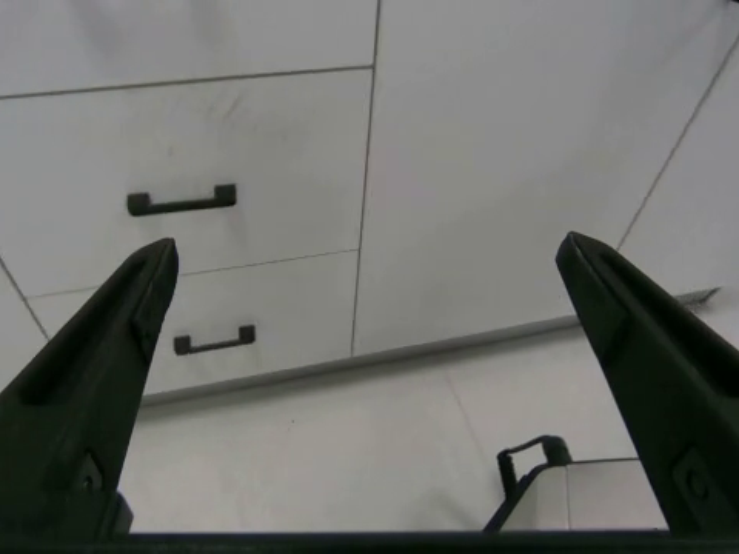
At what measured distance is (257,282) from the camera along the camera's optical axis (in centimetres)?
58.7

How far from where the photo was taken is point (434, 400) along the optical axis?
0.820 m

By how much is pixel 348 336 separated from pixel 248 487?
0.849 feet

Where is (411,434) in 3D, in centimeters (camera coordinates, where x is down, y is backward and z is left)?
(24.5, -77.7, -6.4)

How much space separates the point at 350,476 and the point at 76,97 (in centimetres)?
58.6

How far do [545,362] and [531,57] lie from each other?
1.814 ft

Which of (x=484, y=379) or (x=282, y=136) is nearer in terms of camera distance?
(x=282, y=136)

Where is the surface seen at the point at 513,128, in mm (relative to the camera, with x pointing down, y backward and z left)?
(-156, -542, -151)

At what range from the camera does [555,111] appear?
543mm

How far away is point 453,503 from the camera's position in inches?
28.04

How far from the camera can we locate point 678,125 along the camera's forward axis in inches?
23.96

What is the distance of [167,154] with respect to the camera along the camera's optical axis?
45.1cm

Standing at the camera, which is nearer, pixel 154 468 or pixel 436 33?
pixel 436 33

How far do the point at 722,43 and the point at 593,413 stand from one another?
21.41 inches

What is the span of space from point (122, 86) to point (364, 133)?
22.0cm

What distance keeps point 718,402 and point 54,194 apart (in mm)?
509

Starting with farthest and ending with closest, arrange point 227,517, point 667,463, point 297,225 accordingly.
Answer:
point 227,517 > point 297,225 > point 667,463

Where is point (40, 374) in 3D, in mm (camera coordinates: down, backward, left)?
(17, -82, 57)

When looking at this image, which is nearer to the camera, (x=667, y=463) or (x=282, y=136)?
(x=667, y=463)

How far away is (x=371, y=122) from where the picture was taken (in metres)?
0.491

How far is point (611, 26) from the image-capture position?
0.495 meters

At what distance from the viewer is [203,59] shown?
40.8cm

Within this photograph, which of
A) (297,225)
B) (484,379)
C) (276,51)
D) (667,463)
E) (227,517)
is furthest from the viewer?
(484,379)
